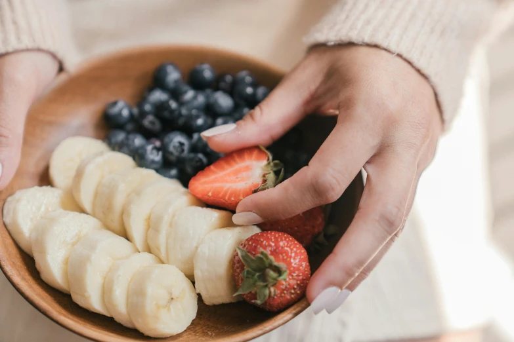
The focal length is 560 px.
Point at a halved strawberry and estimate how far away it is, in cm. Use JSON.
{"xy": [235, 177], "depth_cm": 23.8}
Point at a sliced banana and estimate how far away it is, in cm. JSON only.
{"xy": [94, 267], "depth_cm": 21.6}
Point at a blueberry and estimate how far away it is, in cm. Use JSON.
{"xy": [175, 146], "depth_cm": 26.6}
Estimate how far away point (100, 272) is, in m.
0.219
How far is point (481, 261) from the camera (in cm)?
31.8
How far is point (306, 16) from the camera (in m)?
0.377
